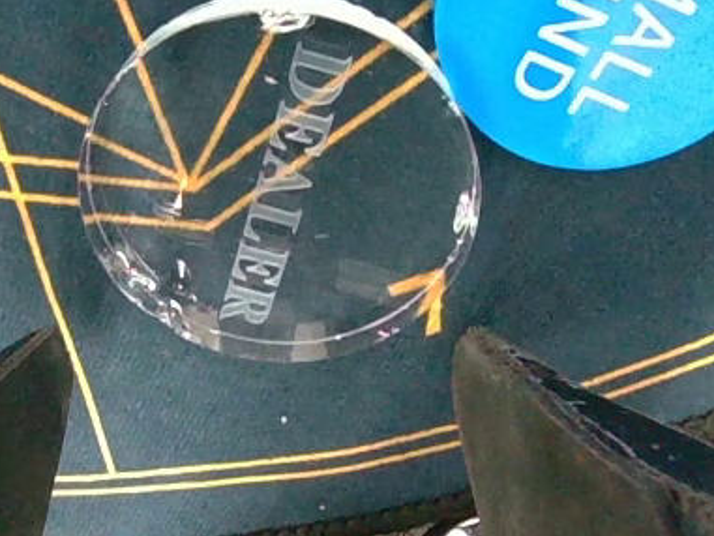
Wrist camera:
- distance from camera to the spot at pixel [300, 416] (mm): 165
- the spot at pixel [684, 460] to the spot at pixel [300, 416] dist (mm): 89
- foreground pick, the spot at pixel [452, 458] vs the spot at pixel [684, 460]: spot at pixel [684, 460]
